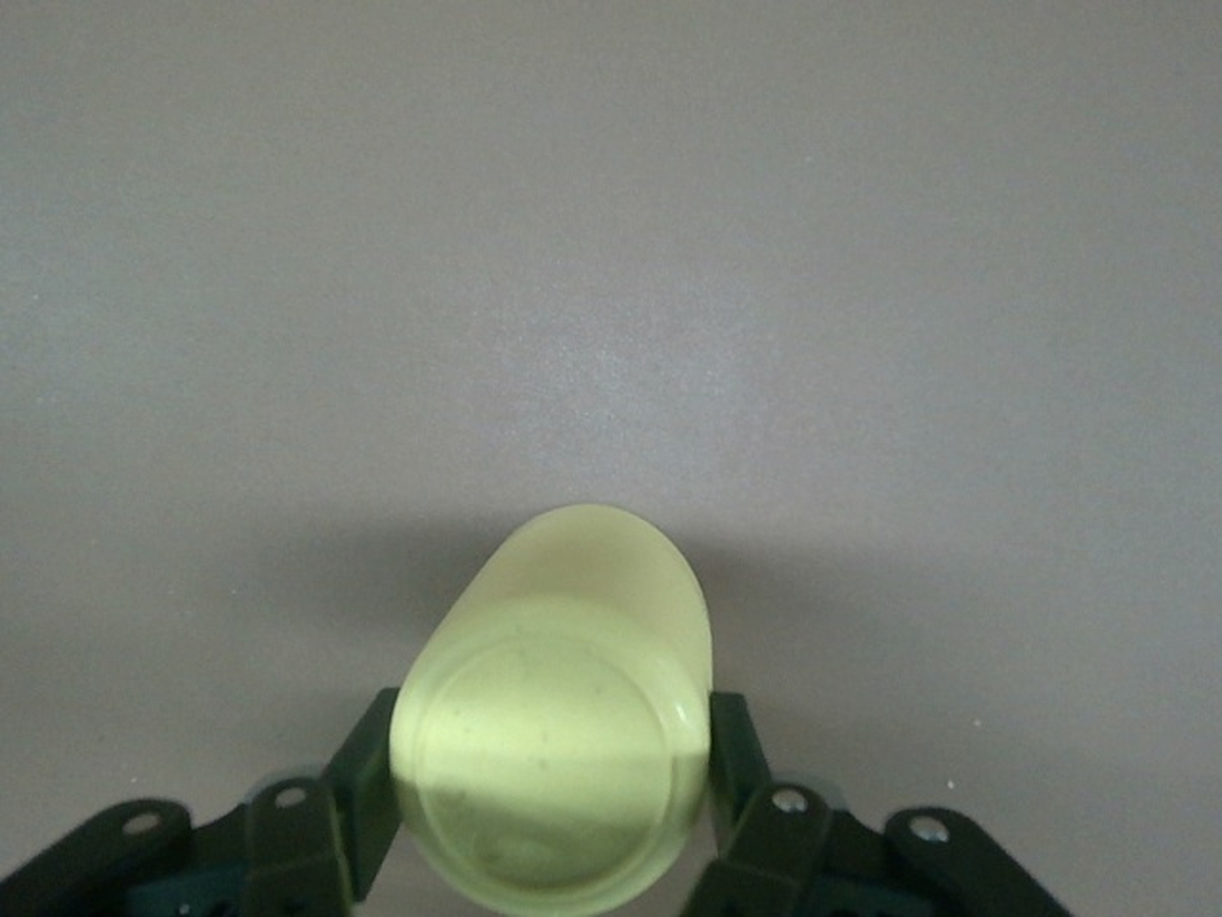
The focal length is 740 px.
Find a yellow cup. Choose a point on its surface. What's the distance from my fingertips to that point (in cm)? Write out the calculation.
Where the fingertips would meet: pixel (567, 730), depth ≈ 16.4 cm
Yellow cup: pixel (548, 726), depth ≈ 12.3 cm
Ahead = object depth − fingertip depth = 12.3 − 16.4 = -4.1 cm
Right of the fingertips ≈ 0.0 cm
Down from the fingertips ≈ -1.6 cm
Straight-line distance = √(ahead² + right² + down²) = √((-4.1)² + 0.0² + (-1.6)²) = 4.4 cm
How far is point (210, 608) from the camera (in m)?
0.21
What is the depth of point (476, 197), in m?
0.21
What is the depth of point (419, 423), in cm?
20.8
